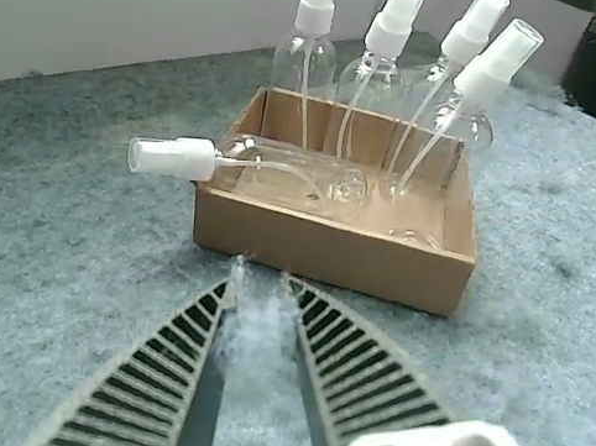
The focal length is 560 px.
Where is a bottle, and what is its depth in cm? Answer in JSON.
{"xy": [304, 56], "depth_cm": 36.4}
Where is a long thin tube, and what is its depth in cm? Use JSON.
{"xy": [225, 161], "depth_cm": 30.9}
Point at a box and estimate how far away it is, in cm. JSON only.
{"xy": [354, 256], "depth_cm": 30.0}
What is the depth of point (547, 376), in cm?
28.6
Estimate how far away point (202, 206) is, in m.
0.309
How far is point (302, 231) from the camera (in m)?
0.300
